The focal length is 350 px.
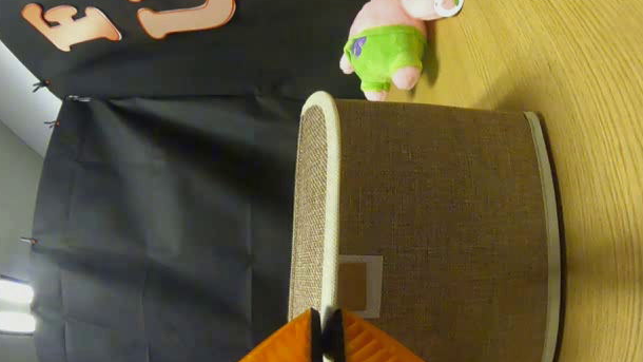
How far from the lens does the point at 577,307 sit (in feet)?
0.568

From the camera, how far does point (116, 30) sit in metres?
0.836

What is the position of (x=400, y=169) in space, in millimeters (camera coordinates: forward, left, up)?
(188, -43, 7)

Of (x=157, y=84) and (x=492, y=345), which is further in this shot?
(x=157, y=84)

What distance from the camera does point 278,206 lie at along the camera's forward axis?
997 mm

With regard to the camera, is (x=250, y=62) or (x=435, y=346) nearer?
(x=435, y=346)

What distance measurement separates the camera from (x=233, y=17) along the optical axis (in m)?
0.805

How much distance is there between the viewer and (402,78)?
1.363ft

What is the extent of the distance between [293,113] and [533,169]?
3.191 ft

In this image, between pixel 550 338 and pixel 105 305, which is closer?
pixel 550 338

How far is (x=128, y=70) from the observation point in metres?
1.046

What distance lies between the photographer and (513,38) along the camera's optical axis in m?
0.253

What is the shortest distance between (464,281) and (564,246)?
3.80 inches

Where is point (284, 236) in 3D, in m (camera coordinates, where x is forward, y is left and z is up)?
(0.963, 0.106, -0.182)

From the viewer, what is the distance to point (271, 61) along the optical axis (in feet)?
3.242

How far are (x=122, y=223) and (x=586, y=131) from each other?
3.851 feet

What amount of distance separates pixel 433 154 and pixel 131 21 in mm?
1014
